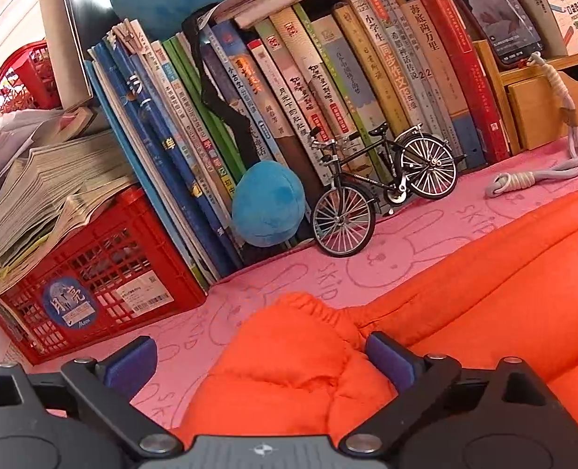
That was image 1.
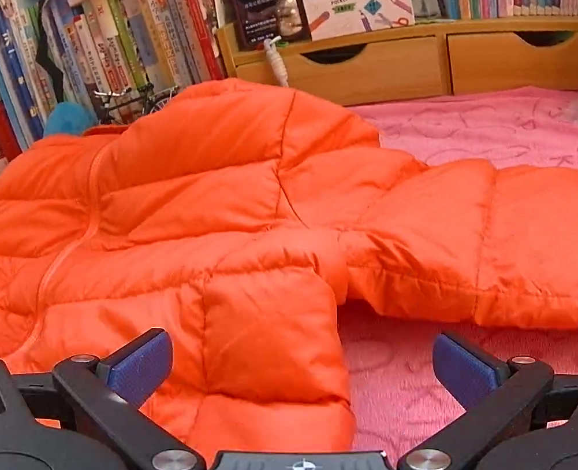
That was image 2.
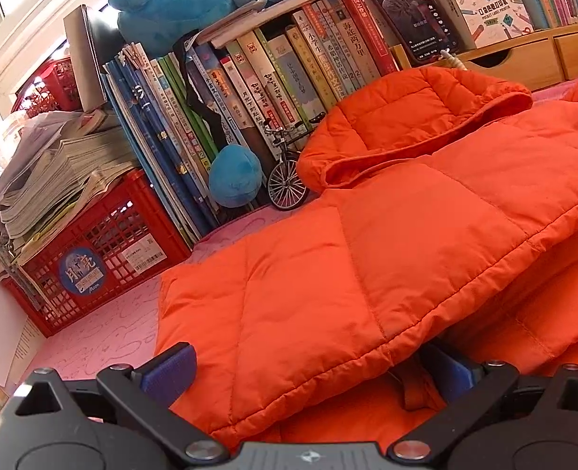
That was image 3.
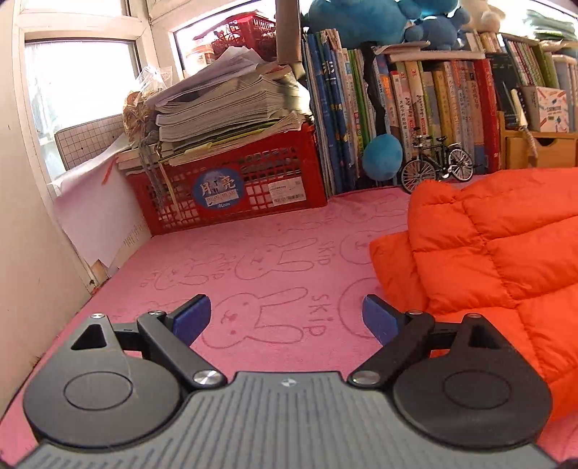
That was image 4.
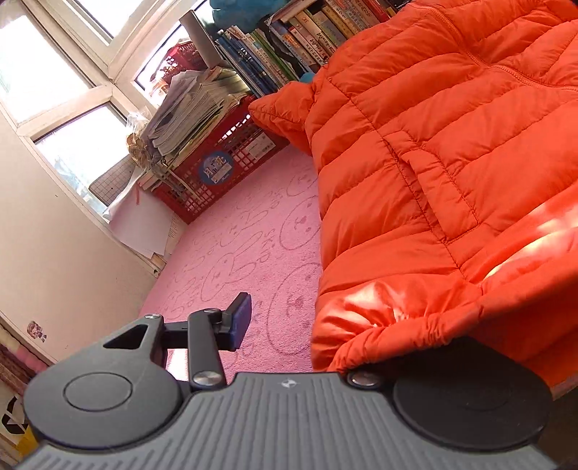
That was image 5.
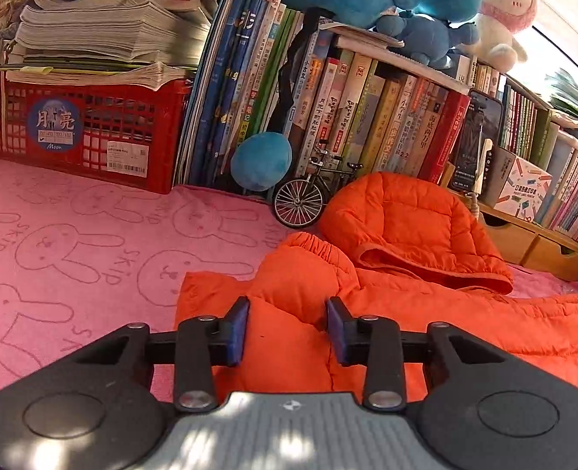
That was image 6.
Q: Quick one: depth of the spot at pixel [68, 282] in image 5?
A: 376 mm.
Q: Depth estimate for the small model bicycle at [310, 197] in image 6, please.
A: 396 mm.
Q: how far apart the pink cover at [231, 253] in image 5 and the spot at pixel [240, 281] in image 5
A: 77 mm.
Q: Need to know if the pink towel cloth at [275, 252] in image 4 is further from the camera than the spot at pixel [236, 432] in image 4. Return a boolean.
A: True
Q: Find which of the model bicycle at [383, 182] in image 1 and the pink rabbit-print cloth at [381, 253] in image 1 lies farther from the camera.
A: The model bicycle.
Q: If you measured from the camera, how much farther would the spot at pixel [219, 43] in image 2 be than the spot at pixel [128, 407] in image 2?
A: 389 mm.
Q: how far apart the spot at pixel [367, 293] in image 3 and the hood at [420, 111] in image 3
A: 297 mm.
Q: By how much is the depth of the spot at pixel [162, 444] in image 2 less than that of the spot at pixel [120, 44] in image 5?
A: 512 mm.
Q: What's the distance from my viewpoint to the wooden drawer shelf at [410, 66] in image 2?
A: 424 mm.
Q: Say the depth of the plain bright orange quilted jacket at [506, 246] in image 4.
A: 134 mm.
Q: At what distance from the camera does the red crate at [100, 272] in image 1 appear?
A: 348 mm.
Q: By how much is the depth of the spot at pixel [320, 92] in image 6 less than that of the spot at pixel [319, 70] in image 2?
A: 72 mm.
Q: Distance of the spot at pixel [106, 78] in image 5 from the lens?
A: 654 mm.
